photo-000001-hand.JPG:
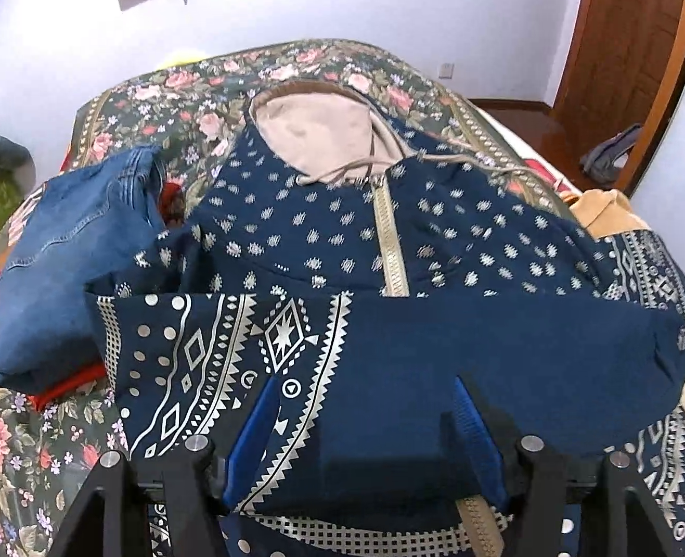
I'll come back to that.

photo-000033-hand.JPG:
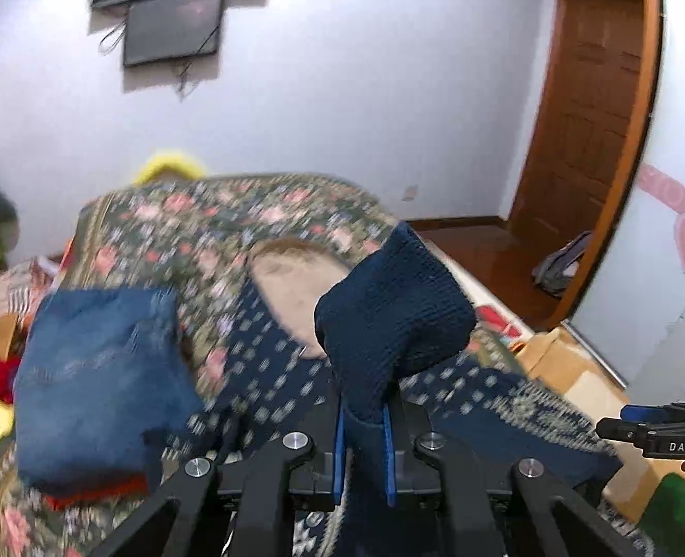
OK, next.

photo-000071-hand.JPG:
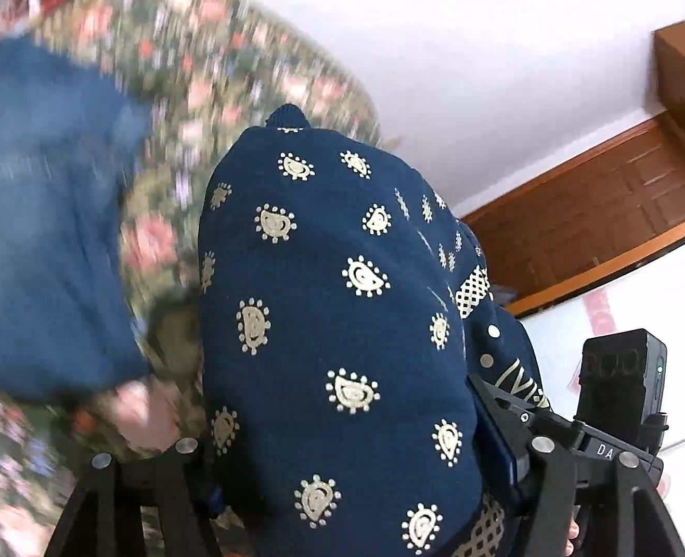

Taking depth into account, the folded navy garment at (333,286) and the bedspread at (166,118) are 0.38 metres apart.
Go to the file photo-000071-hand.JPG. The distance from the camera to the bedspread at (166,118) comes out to 0.32 metres.
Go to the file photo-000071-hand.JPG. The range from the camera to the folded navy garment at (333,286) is 0.10 metres.
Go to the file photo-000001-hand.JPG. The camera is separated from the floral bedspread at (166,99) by 0.43 metres.
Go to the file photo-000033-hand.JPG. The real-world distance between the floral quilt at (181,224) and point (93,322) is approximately 0.29 metres.
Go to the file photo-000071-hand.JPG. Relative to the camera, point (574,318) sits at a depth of 0.99 metres.
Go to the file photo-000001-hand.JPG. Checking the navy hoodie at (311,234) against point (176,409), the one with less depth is point (176,409).
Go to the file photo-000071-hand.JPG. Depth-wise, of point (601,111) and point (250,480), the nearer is point (250,480).
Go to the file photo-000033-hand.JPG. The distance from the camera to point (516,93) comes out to 1.59 metres.
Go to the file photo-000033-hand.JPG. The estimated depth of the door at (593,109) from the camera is 1.22 metres.
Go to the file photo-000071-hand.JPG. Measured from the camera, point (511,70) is 1.16 metres away.
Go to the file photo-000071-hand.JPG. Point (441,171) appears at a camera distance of 1.87 metres.
